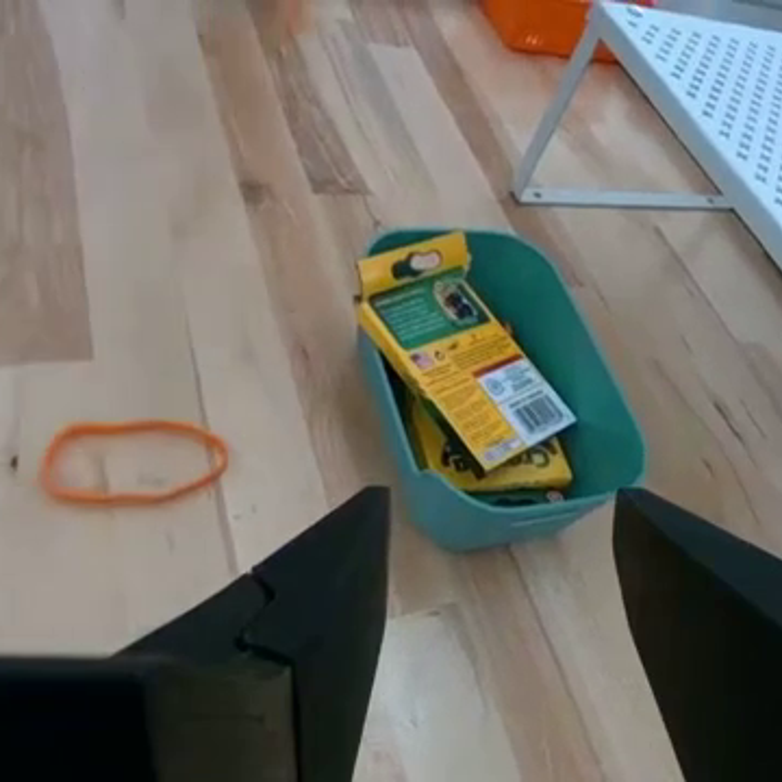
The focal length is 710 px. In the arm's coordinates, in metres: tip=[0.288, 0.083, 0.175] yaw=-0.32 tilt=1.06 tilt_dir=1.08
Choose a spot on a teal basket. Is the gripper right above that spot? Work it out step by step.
Teal basket: pixel (515, 281)
Going straight down, the gripper lands at: (314, 770)
Offset right in the image ≈ 0.075 m
Offset up in the image ≈ 0.231 m
Image right, in the arm's axes = (cos(yaw), sin(yaw)) = (cos(-0.32), sin(-0.32)) = (0.949, -0.315)
Image up, in the arm's axes = (-sin(yaw), cos(yaw)) = (0.315, 0.949)
Move = offset right × image right + offset up × image up = 0.075 × (0.949, -0.315) + 0.231 × (0.315, 0.949) = (0.144, 0.196) m
New position = tip + move = (0.288, 0.083) + (0.144, 0.196) = (0.432, 0.279) m
Distance to move = √(0.144² + 0.196²) = 0.243 m
Lined up (within 0.02 m)? 0.243 ≥ 0.02, so no
